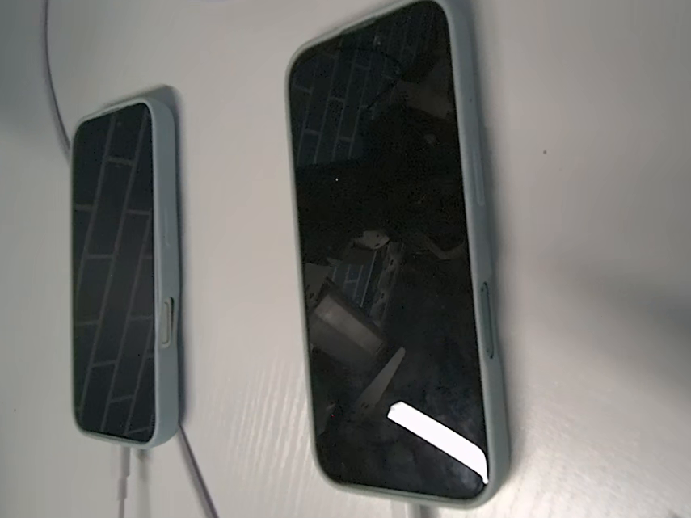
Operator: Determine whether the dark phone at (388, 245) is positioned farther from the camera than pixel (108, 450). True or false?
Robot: false
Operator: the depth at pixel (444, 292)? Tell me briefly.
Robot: Roughly 16.7 centimeters.
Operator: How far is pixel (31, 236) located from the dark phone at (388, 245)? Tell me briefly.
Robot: ~27.0 centimeters
